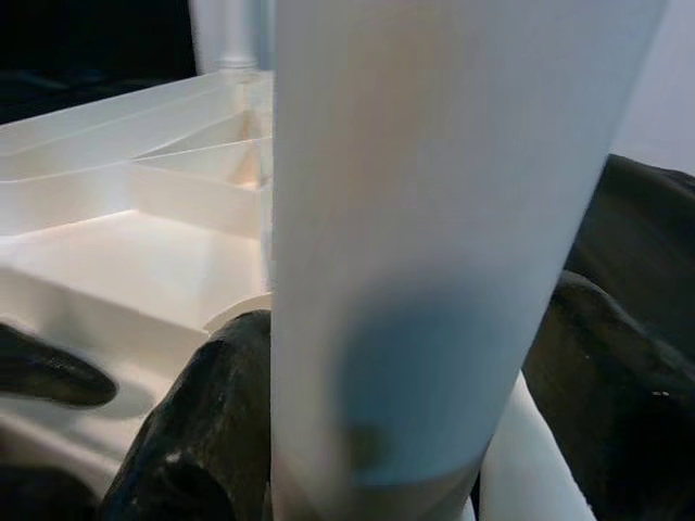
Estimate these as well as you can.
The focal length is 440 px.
Operator: Need depth of pixel [235, 284] from the camera. Measure in inches.
Robot: 10 inches
Operator: depth from camera for pixel [158, 262]
Measure in inches.
Robot: 11 inches
Operator: Which is at less depth: pixel [42, 236] or pixel [248, 329]?
Robot: pixel [248, 329]
Operator: what is distance between pixel [235, 284] and pixel [433, 475]
Measure in inches.
Robot: 9 inches
Operator: Please compute the straight-line distance between pixel [543, 306] and pixel [248, 329]. Measure in inches.
Robot: 2 inches
